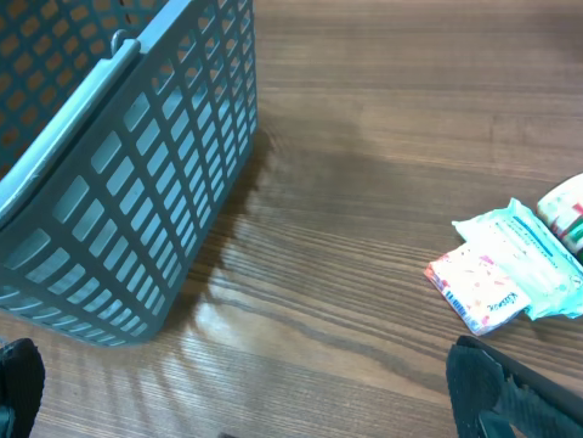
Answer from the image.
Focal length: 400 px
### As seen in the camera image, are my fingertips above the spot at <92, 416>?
Yes.

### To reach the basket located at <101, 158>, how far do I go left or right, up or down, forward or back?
Your fingertips get to the basket located at <101, 158> if you move the hand 3.4 inches to the left, 0.1 inches up and 6.0 inches forward.

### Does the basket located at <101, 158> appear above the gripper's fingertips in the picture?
Yes.

